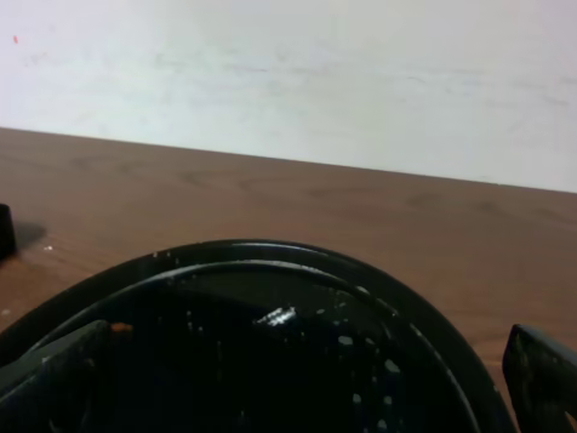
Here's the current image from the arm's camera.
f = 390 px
### Point x=491, y=285 and point x=142, y=21: which of them is farther from the lens?
point x=142, y=21

### What's the range from the camera to point x=433, y=120, in centimeters? Number only.
57.3

### Who's farther from the camera here, point x=531, y=100 or point x=531, y=278?
point x=531, y=100

### How far off is point x=30, y=204 from whoever took this picture, in centimeters? Number only.
51.7

### What is the distance between the camera and point x=171, y=16, in centimeters? Number only.
59.8

